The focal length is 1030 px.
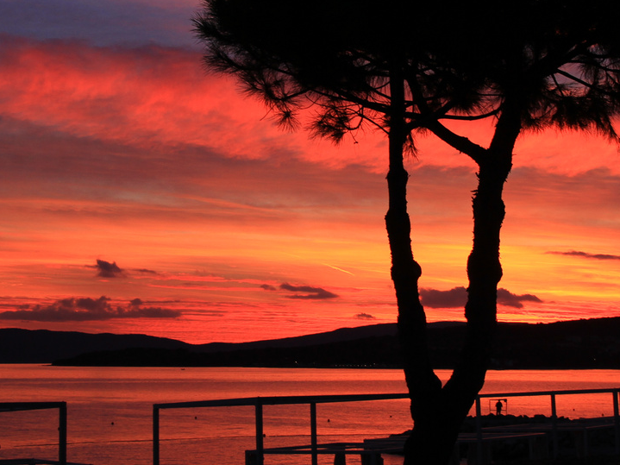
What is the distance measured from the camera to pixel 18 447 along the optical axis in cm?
5393

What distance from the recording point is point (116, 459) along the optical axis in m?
43.9

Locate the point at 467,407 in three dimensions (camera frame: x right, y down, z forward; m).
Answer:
(1.17, 1.29, 7.59)

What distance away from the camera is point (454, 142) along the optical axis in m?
8.02

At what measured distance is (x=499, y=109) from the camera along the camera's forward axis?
7.88m

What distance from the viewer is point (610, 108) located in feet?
27.8

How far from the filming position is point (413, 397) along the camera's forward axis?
7.67 m

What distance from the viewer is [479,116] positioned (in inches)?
319

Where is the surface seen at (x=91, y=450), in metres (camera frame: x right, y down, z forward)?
(-9.90, 9.96, 48.56)

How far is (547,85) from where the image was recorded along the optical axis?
8.17 metres

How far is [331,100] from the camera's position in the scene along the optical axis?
847 centimetres

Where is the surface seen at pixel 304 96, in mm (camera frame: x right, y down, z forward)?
(-38, -1122, 8438)
